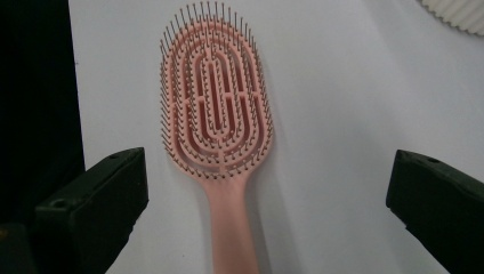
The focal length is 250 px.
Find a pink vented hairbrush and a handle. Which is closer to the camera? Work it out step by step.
Pink vented hairbrush: pixel (217, 130), depth ≈ 15.8 cm
Handle: pixel (232, 242), depth ≈ 13.2 cm
Comparison: 13.2 < 15.8
Closer: handle
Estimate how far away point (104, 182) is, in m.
0.067
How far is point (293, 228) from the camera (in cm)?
15.5
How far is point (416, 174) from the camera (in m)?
0.077
